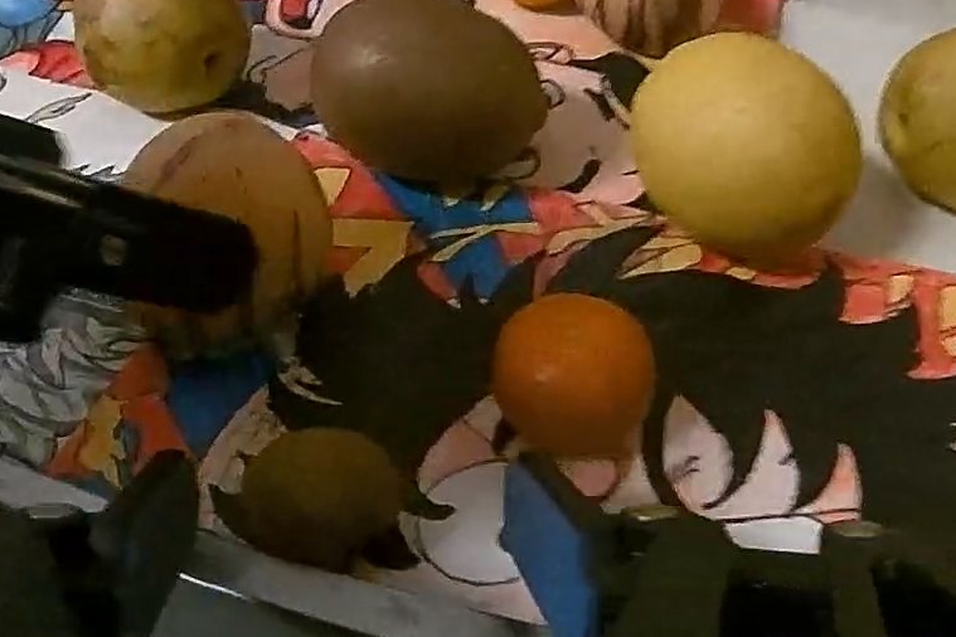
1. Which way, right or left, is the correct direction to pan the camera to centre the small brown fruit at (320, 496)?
left
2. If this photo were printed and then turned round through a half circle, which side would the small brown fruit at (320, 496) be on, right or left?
right
